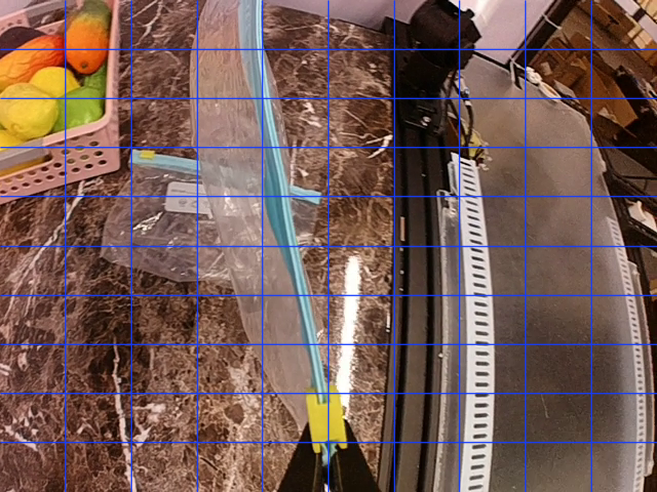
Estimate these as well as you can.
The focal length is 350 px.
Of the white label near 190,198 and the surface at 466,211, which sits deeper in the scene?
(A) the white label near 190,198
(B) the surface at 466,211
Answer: B
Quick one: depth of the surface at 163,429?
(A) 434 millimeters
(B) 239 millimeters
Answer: B
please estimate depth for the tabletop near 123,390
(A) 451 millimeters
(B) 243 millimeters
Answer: B
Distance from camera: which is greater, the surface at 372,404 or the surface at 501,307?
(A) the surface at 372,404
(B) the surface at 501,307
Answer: B
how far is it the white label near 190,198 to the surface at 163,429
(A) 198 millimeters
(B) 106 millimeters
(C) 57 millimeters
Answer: A
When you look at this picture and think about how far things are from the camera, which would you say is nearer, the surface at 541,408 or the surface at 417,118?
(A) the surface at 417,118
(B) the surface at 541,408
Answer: B
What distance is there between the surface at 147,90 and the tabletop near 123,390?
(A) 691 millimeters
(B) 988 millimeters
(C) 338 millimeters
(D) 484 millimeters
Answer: C
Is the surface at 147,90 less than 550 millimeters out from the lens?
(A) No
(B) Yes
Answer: B
